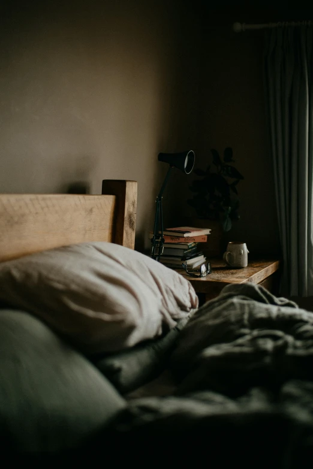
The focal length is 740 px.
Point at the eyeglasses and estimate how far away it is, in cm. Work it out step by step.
Pixel: (201, 270)
Edges: (184, 270), (211, 269)
Span in the image = √((211 - 184)² + (270 - 269)²) = 27 px
Physical span ≈ 10.8 cm
Depth = focal length × physical span / span in the image = 740 × 10.8 / 27 = 296.0 cm
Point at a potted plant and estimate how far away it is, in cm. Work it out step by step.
Pixel: (217, 190)
Edges: (223, 230), (225, 148)
Span in the image = √((225 - 223)² + (230 - 148)²) = 82 px
Physical span ≈ 40.1 cm
Depth = focal length × physical span / span in the image = 740 × 40.1 / 82 = 361.9 cm
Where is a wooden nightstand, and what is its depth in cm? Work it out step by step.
Pixel: (234, 276)
Edges: (191, 283), (277, 270)
Span in the image = √((277 - 191)² + (283 - 270)²) = 87 px
Physical span ≈ 36.9 cm
Depth = focal length × physical span / span in the image = 740 × 36.9 / 87 = 313.9 cm
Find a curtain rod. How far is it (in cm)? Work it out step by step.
Pixel: (267, 25)
Edges: (232, 27), (312, 22)
Span in the image = √((312 - 232)² + (27 - 22)²) = 80 px
Physical span ≈ 40.4 cm
Depth = focal length × physical span / span in the image = 740 × 40.4 / 80 = 373.7 cm
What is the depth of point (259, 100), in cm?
385.6
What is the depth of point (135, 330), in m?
2.07
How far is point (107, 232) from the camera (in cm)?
274.1
